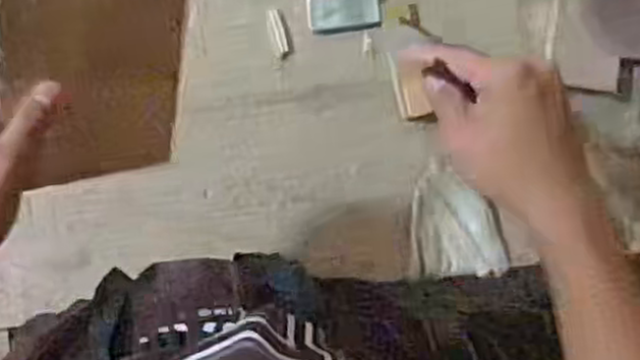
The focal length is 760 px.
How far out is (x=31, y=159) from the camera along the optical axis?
17.10 inches

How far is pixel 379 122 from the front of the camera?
2.376 ft

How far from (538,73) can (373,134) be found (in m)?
0.221

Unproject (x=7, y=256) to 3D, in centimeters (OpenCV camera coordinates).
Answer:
(-28.7, 7.0, 65.4)

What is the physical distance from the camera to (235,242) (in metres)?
0.702

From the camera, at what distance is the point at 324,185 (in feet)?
2.345

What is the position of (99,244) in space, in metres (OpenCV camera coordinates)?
(-0.206, 0.060, 0.680)

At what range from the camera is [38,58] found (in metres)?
0.433

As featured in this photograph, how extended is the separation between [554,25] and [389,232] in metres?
0.236

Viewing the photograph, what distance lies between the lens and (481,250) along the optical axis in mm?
742

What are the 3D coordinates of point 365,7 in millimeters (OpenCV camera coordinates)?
(35, -154, 720)

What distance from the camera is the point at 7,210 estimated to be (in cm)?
42.0

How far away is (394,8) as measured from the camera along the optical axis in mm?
728

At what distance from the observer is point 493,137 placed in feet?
1.697
